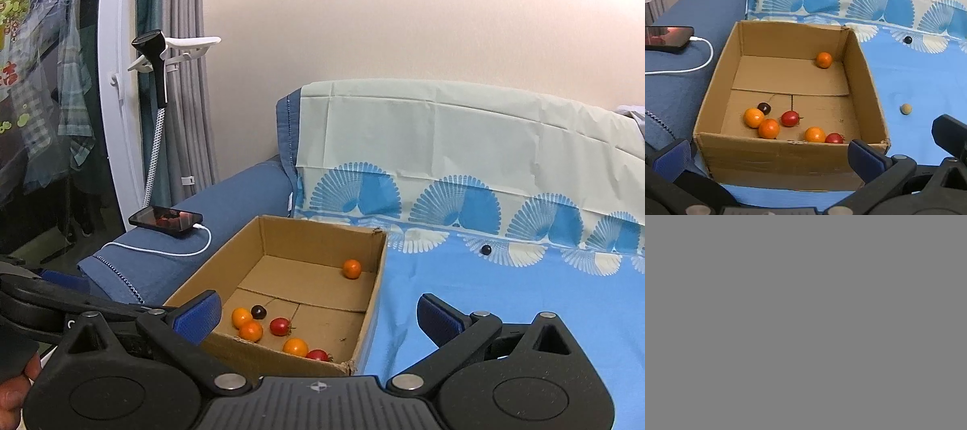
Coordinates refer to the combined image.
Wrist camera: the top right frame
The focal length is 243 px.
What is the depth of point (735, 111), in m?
0.49
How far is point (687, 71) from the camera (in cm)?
39.1
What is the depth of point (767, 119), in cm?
42.9
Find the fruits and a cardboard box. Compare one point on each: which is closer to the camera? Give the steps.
Fruits: pixel (768, 129), depth ≈ 41.7 cm
Cardboard box: pixel (787, 163), depth ≈ 33.7 cm
Compare the depths: 33.7 < 41.7
Closer to the camera: cardboard box
